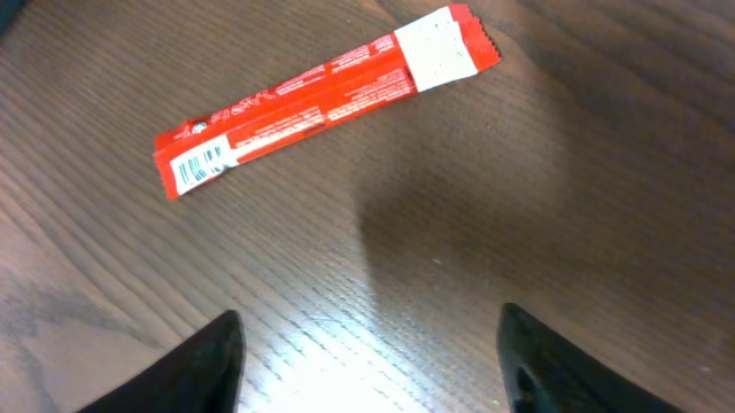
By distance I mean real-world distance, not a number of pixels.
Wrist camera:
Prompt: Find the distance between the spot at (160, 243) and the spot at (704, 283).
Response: about 22.6 cm

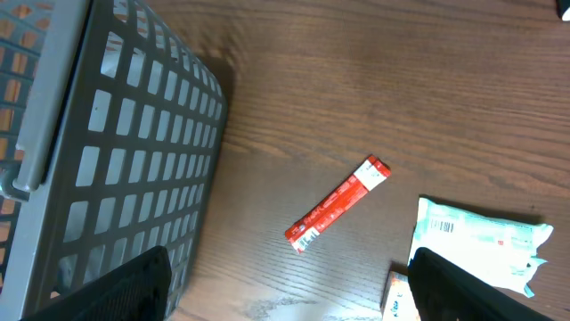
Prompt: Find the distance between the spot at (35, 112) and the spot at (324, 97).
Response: about 30.8 cm

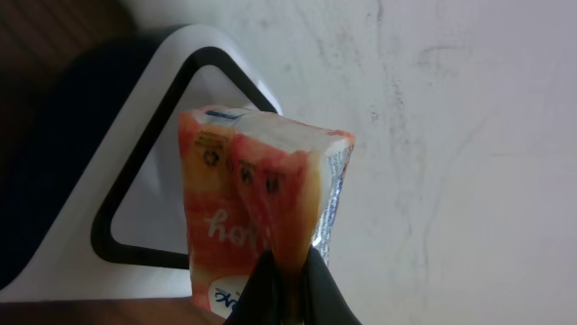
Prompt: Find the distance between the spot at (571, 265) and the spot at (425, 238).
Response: about 12.6 cm

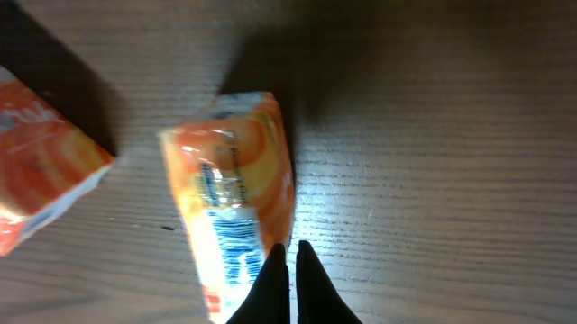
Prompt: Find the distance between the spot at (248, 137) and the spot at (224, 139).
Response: about 0.7 cm

